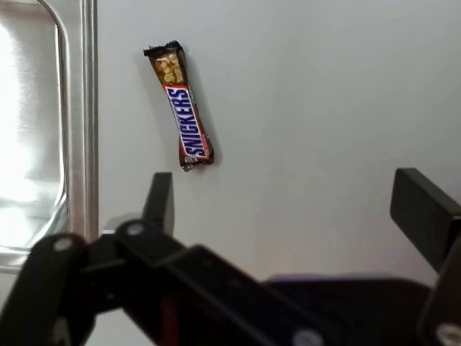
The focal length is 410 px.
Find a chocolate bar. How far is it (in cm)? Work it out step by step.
Location: (166, 56)
Endpoints: (161, 45), (200, 164)
Size in the image = √((200 - 161)² + (164 - 45)²) = 125 px
True size ≈ 12.2 cm
Distance = focal length · true size / size in the image = 410 · 12.2 / 125 = 40.0 cm
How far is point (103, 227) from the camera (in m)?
0.48
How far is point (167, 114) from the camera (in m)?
0.42
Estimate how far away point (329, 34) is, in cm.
38.5
